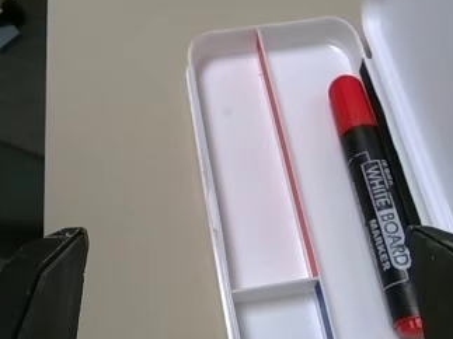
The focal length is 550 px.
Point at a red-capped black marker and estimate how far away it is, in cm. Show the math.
Pixel: (386, 222)
Edges: (362, 212), (399, 202)
Apparent size = √((399 - 362)² + (212 - 202)²) = 38 px
Actual size ≈ 1.6 cm
Distance = focal length × actual size / apparent size = 550 × 1.6 / 38 = 23.2 cm
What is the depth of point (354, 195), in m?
0.242
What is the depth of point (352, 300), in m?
0.222
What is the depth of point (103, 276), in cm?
23.3
